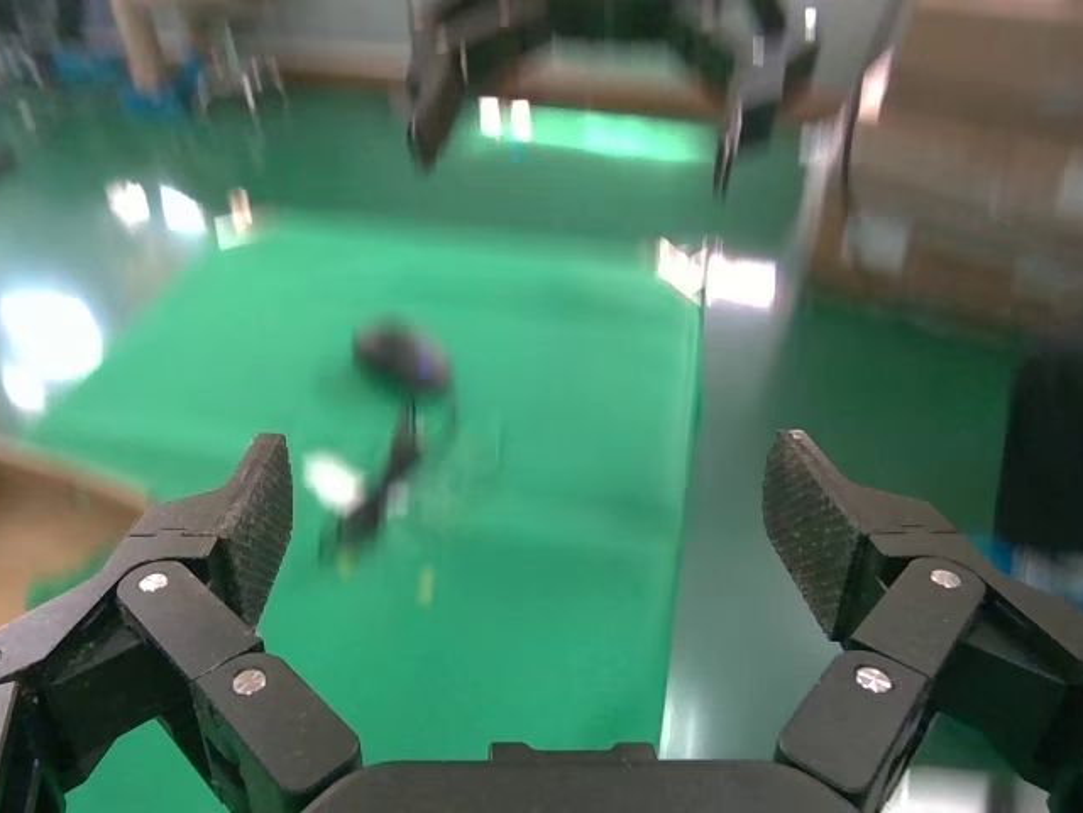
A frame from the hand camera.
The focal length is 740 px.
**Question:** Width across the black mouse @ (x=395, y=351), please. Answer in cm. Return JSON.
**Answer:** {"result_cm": 5.2}

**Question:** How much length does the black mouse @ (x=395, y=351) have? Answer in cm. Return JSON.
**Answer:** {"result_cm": 9.4}

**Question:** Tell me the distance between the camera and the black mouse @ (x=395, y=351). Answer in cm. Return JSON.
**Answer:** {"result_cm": 65.1}

